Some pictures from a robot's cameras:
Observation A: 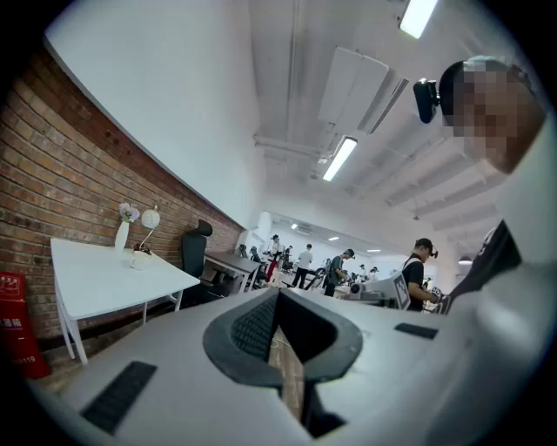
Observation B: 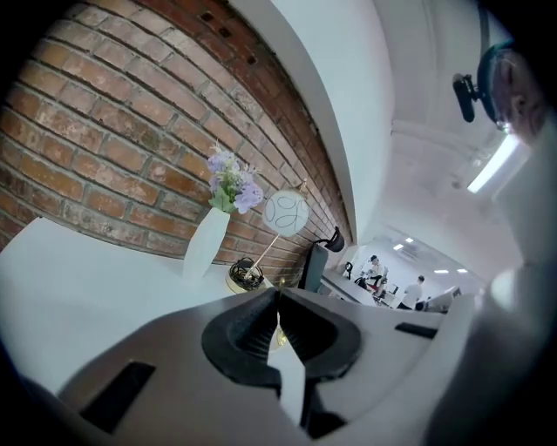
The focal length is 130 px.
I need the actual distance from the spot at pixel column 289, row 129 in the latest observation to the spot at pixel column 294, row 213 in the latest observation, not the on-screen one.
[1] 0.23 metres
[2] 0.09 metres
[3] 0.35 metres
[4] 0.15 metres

[3] 0.35 metres

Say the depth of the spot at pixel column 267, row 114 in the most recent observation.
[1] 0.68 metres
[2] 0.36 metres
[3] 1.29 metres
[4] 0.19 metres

[2] 0.36 metres

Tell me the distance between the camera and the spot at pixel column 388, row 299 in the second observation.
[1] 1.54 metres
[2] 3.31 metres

[2] 3.31 metres

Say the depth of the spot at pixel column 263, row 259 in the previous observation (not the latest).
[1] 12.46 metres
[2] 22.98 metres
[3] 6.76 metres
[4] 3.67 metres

[4] 3.67 metres

